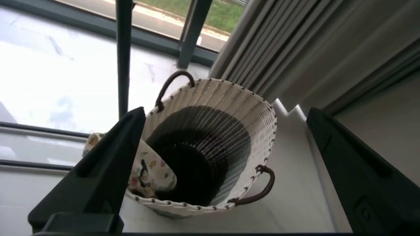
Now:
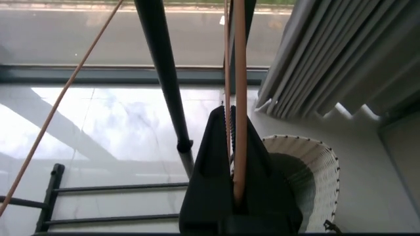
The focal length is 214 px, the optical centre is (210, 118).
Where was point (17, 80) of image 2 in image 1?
out of view
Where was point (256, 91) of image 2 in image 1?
[207, 71]
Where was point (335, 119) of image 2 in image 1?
hidden
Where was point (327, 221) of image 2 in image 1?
[259, 165]
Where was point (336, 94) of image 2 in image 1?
[279, 85]
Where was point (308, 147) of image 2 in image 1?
[250, 104]
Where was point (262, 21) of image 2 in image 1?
out of view
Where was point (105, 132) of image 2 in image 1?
[21, 65]
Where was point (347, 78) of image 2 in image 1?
[290, 67]
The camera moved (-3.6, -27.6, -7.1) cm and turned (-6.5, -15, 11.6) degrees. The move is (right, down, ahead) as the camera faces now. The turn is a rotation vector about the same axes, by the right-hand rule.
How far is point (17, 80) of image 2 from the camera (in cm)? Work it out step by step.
Same point in image 1: out of view, so can't triangulate
Estimated depth ~ 123.9 cm
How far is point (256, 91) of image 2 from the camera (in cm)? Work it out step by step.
Same point in image 1: (207, 71)
Lens distortion: small
Corrected for the turn = (207, 71) rotated by (6.5, 15, -11.6) degrees = (252, 39)
Shift in y = 39 - 91 = -52 px
Pixels from centre = 39 - 118 = -79 px
Depth = (focal length * move down - pixels from centre * move ahead) / shift = (214 * (-27.6) - (-79) * (-7.1)) / (-52) = (-5906.4 - 560.9) / (-52) = -6467.3 / (-52) = 124.4 cm
